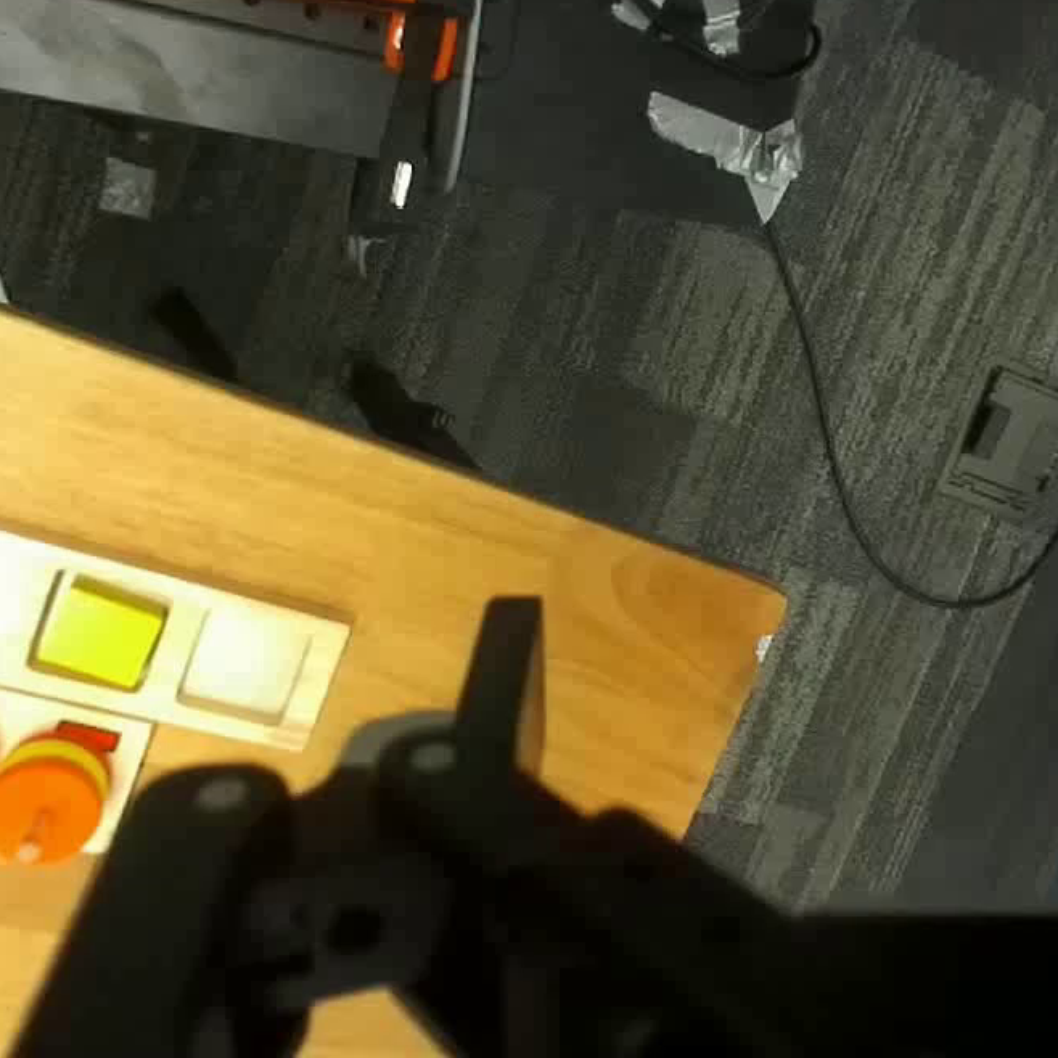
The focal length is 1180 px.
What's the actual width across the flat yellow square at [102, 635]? I'd put it at 38 millimetres.
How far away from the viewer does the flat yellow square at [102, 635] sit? The flat yellow square at [102, 635] sits about 406 millimetres away.
